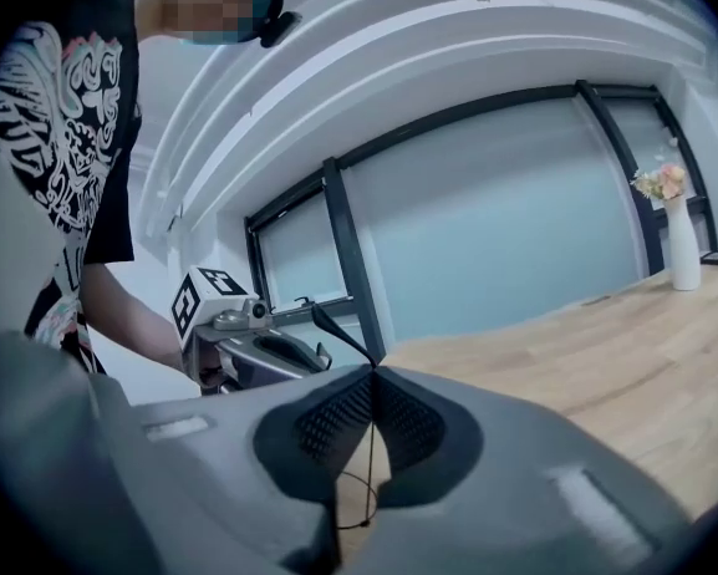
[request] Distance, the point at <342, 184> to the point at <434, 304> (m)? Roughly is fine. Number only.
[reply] 0.90
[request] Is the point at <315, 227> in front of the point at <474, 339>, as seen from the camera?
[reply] no
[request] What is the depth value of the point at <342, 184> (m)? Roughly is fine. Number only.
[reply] 1.08
